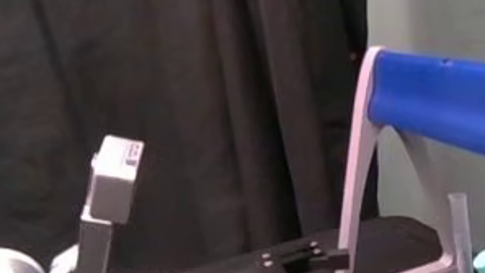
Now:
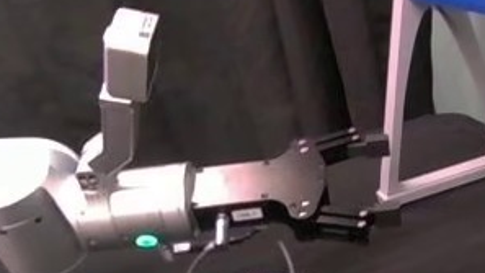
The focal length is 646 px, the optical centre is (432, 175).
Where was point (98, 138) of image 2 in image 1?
[72, 254]
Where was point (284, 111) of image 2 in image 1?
[232, 207]
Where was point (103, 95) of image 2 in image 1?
[85, 216]
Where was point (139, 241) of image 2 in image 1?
out of view
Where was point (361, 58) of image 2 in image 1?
[312, 160]
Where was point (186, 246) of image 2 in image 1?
out of view
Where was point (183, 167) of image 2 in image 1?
out of view
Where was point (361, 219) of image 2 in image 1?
out of view
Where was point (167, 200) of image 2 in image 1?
out of view
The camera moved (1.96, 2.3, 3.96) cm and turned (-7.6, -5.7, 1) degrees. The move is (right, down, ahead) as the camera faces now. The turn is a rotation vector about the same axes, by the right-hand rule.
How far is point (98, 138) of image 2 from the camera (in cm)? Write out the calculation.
In image 1: (72, 254)
Lens distortion: small
With the camera's turn undone = (72, 254) rotated by (7.6, 5.7, -1) degrees = (155, 172)
Shift in x = 155 - 98 = 57 px
Pixels from centre = 155 - 432 = -277 px
Depth = (focal length × move right - pixels from centre × move ahead) / shift = (646 × 1.96 - (-277) × 3.96) / 57 = (1266.16 - (-1096.92)) / 57 = 2363.08 / 57 = 41.5 cm
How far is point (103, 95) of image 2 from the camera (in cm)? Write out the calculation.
In image 1: (85, 216)
Lens distortion: small
With the camera's turn undone = (85, 216) rotated by (7.6, 5.7, -1) degrees = (164, 135)
Shift in x = 164 - 103 = 61 px
Pixels from centre = 164 - 432 = -268 px
Depth = (focal length × move right - pixels from centre × move ahead) / shift = (646 × 1.96 - (-268) × 3.96) / 61 = (1266.16 - (-1061.28)) / 61 = 2327.44 / 61 = 38.2 cm
